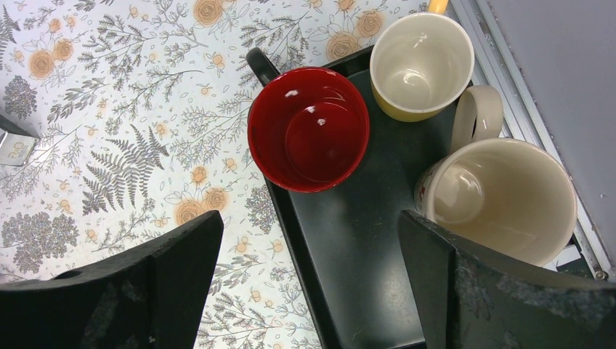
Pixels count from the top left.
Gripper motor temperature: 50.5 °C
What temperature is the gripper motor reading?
The gripper motor is reading 50.5 °C.
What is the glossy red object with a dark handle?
It is a mug.
Say how far the yellow mug at x=421, y=65 is from the cream mug at x=502, y=197. In millimeters, please. No need to be exact.
153mm.
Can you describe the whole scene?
Several mugs are grouped on and around a dark tray, which rests on a surface covered in a floral and fern pattern. Two dark gripper fingers reach in from the bottom of the view, and a plain grey surface is at the upper right.
Which of the yellow mug at x=421, y=65 and pixel x=100, y=325 is the camera farther from?
The yellow mug at x=421, y=65.
How far off is pixel x=379, y=213 from the red mug at x=308, y=127, in millimeters? No need to be exact.
128mm.
Are the camera and the red mug at x=308, y=127 more than 200mm apart?
Yes.
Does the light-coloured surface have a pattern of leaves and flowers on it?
Yes, it does.
